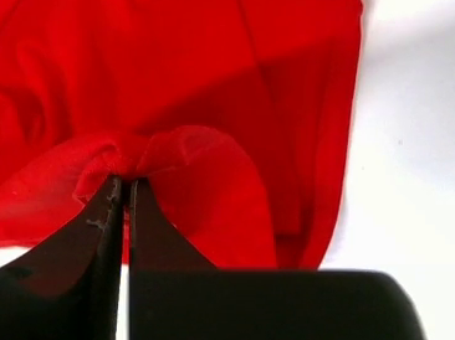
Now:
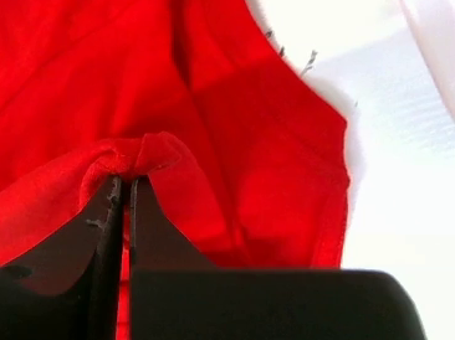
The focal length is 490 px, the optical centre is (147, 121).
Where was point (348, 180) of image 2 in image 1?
[361, 7]
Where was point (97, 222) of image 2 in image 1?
on the gripper
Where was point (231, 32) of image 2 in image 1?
out of view
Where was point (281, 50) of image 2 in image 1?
out of view
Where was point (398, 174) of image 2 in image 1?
[411, 2]
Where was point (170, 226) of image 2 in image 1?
on the gripper
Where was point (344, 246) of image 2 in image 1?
[357, 80]
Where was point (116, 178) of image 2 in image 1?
on the gripper
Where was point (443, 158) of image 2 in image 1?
out of view
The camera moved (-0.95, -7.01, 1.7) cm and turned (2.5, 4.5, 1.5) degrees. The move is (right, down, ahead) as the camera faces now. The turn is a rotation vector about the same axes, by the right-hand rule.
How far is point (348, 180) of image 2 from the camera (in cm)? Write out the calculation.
Match in image 1: (361, 7)
Lens distortion: small
Without the rotation = (361, 7) rotated by (-2.5, -4.5, -1.5) degrees = (312, 28)
Shift in y = 28 - 180 = -152 px
Pixels from centre = 28 - 121 = -93 px
Depth = (focal length · move down - pixels from centre · move ahead) / shift = (490 · (-7.01) - (-93) · 1.7) / (-152) = (-3434.9 - (-158.1)) / (-152) = -3276.8 / (-152) = 21.6 cm
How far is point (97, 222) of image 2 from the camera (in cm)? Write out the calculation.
Match in image 1: it moves with the camera, so can't triangulate
Depth by eye ≈ 10.3 cm
